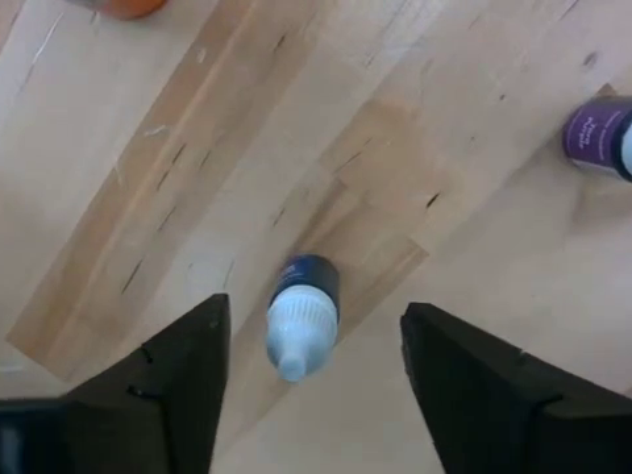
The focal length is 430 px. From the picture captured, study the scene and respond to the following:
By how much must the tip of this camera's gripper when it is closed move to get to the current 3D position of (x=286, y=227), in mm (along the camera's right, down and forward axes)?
(-10, -23, 18)

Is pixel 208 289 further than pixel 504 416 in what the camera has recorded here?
Yes

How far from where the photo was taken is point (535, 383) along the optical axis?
0.219ft

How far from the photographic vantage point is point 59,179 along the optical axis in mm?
125

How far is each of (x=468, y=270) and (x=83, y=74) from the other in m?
0.125

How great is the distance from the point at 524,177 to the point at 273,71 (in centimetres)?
7.4

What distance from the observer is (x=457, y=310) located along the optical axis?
134mm

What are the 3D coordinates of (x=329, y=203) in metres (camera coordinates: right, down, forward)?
(0.004, -0.010, 0.125)

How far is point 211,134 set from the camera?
12.0 centimetres

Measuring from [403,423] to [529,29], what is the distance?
0.124 m

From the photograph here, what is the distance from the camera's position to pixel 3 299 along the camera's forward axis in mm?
140

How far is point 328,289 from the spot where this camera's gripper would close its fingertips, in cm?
0.7

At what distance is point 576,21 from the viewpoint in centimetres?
10.8

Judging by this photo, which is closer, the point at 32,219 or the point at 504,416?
the point at 504,416

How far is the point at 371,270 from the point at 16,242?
116 mm

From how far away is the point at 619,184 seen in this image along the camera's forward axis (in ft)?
0.393

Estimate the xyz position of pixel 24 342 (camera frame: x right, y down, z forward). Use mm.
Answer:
(-106, 39, 146)

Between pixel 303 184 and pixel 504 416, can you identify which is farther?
pixel 303 184

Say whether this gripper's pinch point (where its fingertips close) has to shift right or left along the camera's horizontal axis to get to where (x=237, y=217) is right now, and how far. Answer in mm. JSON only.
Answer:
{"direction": "left", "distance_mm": 25}

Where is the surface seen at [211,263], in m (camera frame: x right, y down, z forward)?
(-0.033, 0.008, 0.132)

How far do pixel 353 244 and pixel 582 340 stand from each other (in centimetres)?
7.6

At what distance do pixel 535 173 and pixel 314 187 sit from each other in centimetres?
6.0

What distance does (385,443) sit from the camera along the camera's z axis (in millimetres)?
151

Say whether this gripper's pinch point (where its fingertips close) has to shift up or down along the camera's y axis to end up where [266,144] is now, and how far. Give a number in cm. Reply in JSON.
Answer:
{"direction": "up", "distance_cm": 4.6}

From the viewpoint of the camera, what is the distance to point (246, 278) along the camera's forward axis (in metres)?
0.133
